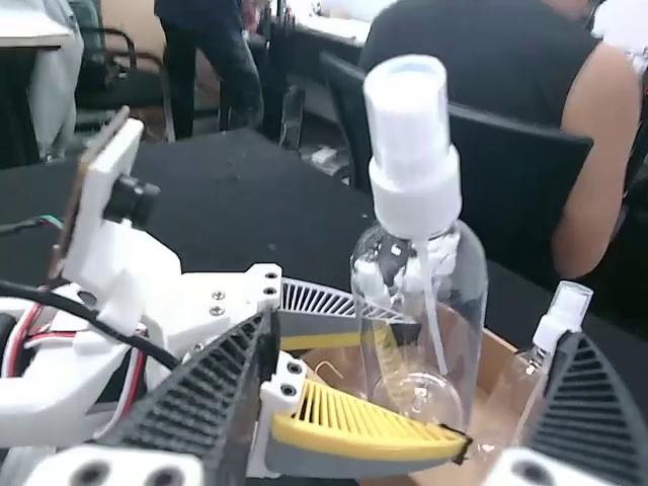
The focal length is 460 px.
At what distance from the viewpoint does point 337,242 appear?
20.51 inches

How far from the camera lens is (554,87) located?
61.5cm

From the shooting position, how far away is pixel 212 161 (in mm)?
650

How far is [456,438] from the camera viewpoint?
6.14 inches

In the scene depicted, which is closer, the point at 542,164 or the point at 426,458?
the point at 426,458

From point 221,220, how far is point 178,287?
1.180 feet

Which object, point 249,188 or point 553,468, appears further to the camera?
point 249,188

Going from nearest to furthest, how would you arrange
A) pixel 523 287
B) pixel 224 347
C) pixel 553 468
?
1. pixel 553 468
2. pixel 224 347
3. pixel 523 287

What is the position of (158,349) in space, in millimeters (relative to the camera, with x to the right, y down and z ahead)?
(-54, 38, 157)

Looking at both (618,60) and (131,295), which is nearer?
(131,295)

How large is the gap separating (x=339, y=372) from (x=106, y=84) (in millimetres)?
1969

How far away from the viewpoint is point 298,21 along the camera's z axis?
75.35 inches

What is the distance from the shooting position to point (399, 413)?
0.547 ft

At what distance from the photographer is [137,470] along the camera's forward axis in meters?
0.069

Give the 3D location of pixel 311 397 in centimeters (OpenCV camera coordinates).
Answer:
(-0.2, 5.0, 14.3)

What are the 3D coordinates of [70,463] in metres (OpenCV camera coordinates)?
(-0.038, 0.034, 0.070)

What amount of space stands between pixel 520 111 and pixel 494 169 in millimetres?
88

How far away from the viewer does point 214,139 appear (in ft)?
2.340

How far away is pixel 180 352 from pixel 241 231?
0.362m

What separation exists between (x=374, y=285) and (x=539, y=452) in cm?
7.3

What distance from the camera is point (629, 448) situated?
7.5cm

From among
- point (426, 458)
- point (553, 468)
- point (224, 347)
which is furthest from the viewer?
point (426, 458)

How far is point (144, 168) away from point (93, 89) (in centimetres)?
158.8
